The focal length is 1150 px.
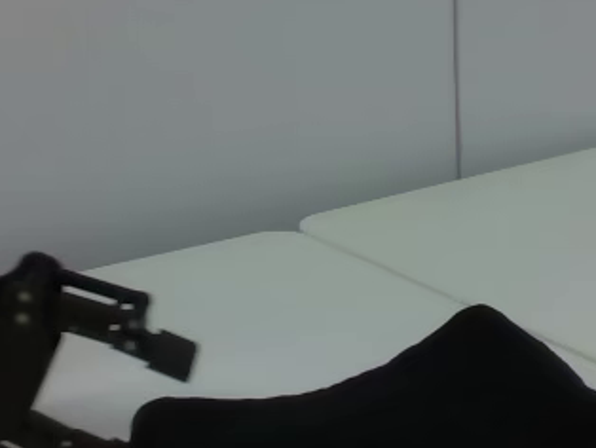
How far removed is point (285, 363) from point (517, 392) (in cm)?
12.4

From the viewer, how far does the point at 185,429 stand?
0.518m

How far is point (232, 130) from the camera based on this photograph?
85.9 cm

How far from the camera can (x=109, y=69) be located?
806 mm

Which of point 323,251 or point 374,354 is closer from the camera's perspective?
point 374,354

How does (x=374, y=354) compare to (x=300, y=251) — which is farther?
(x=300, y=251)

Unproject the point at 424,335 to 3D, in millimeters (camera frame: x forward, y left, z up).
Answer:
(627, -69, -61)

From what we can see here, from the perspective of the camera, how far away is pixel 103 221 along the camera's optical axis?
83.1 cm

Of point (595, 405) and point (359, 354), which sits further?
point (359, 354)

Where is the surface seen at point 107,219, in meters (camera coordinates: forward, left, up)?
(0.832, 0.138, 0.003)

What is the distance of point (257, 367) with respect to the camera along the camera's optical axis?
601mm

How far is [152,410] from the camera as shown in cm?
53.8

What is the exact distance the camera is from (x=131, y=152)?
0.828 m

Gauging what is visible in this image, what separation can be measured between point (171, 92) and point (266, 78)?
7.6 cm

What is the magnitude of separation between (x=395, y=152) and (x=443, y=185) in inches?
1.83

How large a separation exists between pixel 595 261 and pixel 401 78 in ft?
0.839

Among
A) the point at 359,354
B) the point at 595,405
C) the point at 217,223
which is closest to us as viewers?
the point at 595,405

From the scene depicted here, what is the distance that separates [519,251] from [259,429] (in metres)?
0.293

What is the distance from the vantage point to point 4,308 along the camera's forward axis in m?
0.445

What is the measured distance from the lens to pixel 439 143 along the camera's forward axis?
3.096 feet

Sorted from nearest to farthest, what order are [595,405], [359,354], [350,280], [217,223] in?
[595,405] < [359,354] < [350,280] < [217,223]

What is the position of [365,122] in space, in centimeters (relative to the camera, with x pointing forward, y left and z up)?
(90.7, -5.3, 8.1)

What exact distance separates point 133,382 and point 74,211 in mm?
254
